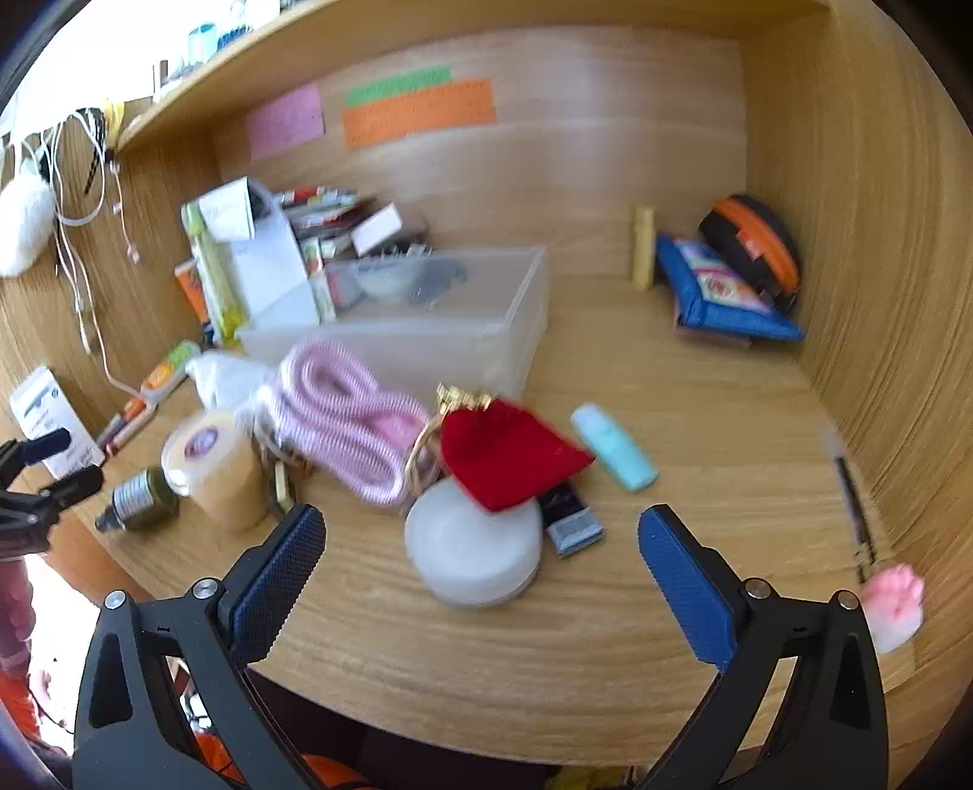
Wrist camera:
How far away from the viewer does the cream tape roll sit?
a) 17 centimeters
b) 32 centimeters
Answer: a
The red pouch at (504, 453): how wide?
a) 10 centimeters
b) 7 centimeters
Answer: b
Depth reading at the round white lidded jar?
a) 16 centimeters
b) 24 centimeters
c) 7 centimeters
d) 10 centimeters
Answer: a
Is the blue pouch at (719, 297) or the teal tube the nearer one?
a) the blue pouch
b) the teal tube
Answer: b
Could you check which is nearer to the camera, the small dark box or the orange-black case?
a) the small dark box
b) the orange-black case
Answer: a
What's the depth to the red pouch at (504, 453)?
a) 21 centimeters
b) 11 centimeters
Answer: a
